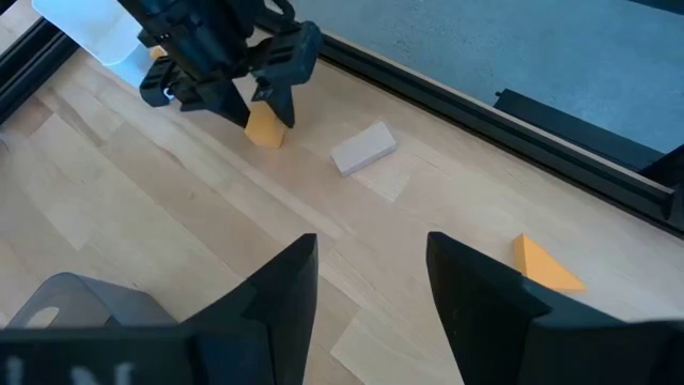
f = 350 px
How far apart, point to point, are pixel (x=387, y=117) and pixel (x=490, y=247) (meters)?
Just about 0.163m.
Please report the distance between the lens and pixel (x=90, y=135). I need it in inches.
Estimated at 16.9in.
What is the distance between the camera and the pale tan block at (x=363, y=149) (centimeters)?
I'd say 34.0cm.
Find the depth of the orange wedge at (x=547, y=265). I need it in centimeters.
The orange wedge at (x=547, y=265) sits about 27.7cm away.
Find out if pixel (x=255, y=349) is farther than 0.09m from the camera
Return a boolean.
false
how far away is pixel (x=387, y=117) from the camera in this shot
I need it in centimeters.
Estimated at 36.0cm.
